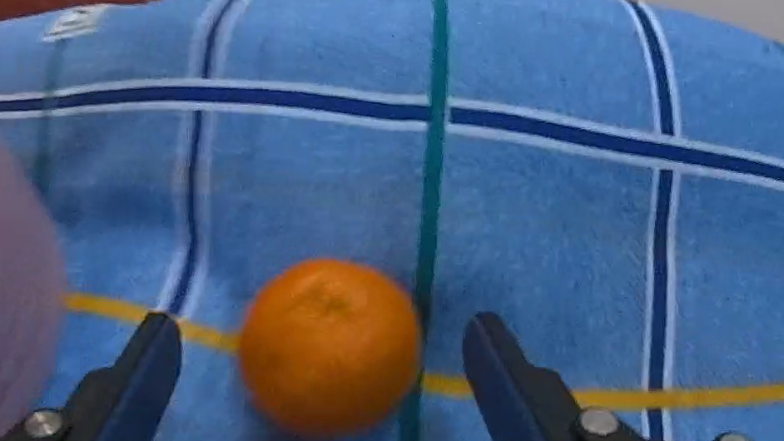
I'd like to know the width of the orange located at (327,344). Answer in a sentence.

The true width of the orange located at (327,344) is 1.8 in.

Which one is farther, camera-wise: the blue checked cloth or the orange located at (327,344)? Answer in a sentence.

Between the blue checked cloth and the orange located at (327,344), the one lying at greater depth is the blue checked cloth.

